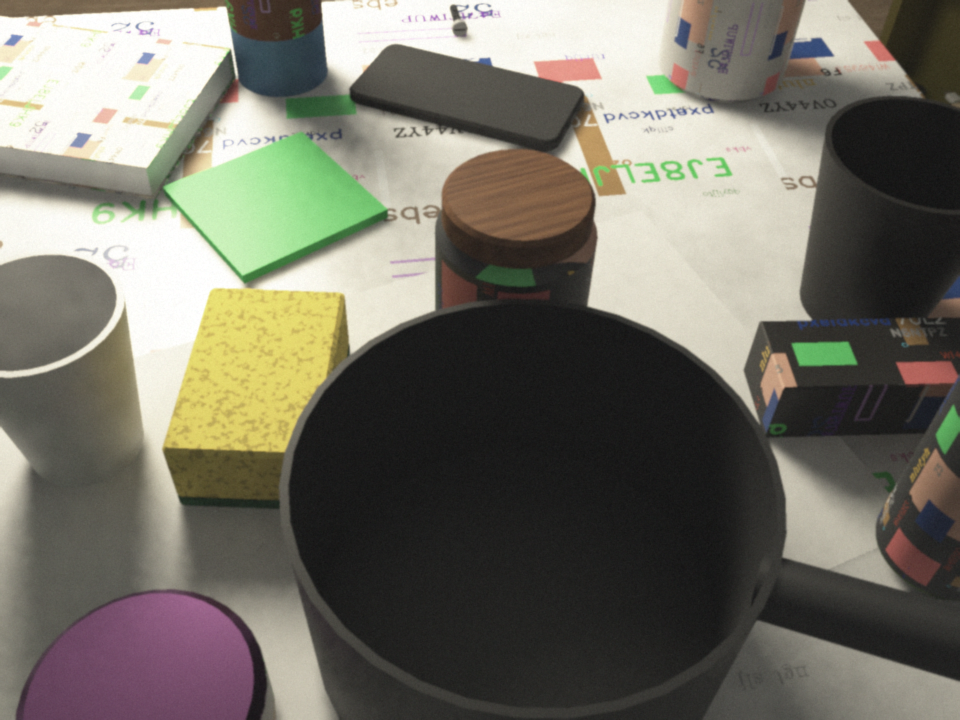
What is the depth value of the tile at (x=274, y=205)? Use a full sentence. In camera coordinates, the tile at (x=274, y=205) has a depth of 57.1 cm.
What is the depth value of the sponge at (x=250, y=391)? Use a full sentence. In camera coordinates, the sponge at (x=250, y=391) has a depth of 43.3 cm.
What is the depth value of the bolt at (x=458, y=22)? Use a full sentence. In camera coordinates, the bolt at (x=458, y=22) has a depth of 70.3 cm.
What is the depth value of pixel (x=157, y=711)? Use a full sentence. In camera coordinates, pixel (x=157, y=711) has a depth of 34.3 cm.
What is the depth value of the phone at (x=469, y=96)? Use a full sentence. In camera coordinates, the phone at (x=469, y=96) has a depth of 64.7 cm.
